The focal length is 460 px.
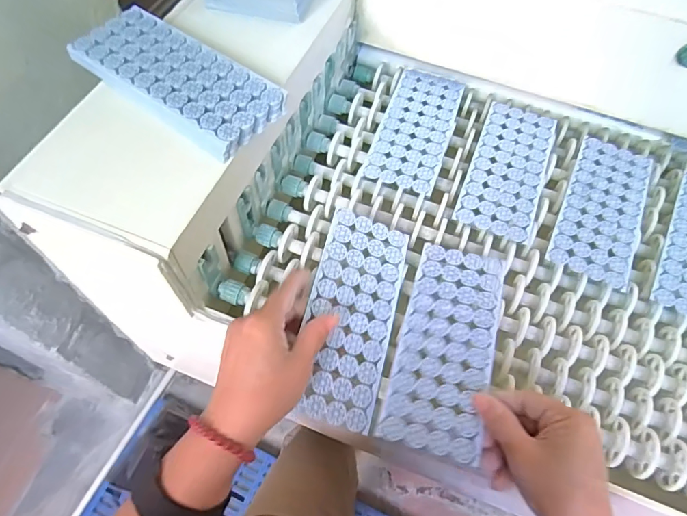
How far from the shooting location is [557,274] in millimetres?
452

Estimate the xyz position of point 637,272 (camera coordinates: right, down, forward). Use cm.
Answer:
(30.8, 1.5, 48.1)

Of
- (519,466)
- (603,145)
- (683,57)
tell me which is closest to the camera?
(519,466)

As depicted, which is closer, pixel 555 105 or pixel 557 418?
pixel 557 418

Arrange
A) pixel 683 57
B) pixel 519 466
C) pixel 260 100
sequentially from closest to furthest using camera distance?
pixel 519 466
pixel 260 100
pixel 683 57

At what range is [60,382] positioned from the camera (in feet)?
4.28

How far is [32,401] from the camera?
1.26 meters

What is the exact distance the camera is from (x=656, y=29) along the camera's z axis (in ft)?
1.86

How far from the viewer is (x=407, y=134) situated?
53.0 centimetres

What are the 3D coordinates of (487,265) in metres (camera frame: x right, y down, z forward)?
(0.138, 0.007, 0.443)

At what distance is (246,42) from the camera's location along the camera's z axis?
1.514 ft

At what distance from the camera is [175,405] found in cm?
36.9

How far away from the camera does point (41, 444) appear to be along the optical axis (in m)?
1.23

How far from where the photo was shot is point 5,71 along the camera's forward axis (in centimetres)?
57.8

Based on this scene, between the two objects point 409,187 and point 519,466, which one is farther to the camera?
point 409,187

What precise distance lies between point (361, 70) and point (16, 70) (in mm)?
444

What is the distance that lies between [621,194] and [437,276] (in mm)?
242

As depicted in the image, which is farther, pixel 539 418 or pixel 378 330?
pixel 378 330

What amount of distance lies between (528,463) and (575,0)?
0.55 m

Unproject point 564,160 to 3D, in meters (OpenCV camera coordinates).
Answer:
(0.265, -0.116, 0.549)

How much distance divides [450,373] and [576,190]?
0.27 meters

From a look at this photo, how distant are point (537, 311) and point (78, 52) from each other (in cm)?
48.6

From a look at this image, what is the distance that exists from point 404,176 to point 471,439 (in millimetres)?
273
